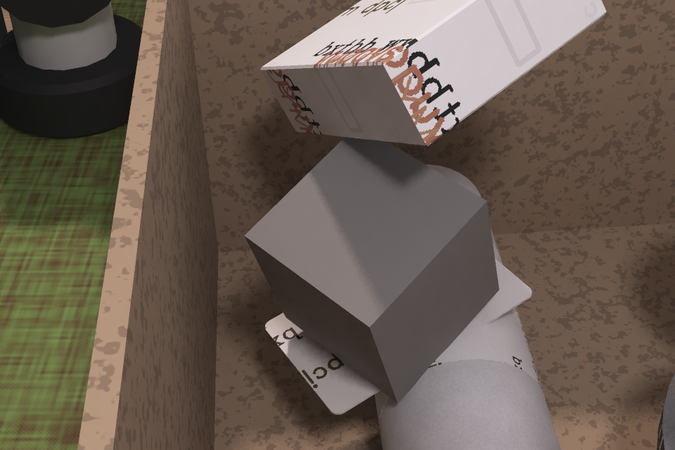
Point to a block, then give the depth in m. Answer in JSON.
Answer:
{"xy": [378, 260], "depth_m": 0.305}

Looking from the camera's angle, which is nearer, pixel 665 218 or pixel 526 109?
pixel 526 109

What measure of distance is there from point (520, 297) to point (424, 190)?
0.069 meters

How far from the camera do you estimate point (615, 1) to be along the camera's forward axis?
0.413 metres

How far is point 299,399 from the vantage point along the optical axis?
40.7cm

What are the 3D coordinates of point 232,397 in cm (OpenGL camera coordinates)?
(-4.3, -7.0, -40.8)

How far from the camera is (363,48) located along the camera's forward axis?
299 mm

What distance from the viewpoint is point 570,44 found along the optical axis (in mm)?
424

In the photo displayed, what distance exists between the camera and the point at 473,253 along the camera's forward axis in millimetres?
322

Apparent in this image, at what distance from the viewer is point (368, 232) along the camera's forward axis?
31.2cm

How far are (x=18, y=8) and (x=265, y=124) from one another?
0.546 ft

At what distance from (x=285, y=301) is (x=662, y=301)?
0.192 m

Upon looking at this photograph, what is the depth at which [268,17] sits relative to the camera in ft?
1.328

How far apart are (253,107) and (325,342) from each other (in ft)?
0.417

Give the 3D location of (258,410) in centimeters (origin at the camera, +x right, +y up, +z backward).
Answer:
(-3.2, -7.5, -40.2)

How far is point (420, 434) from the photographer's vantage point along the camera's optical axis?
0.325 metres

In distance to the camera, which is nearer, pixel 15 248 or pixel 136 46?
pixel 15 248

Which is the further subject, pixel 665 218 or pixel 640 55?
pixel 665 218
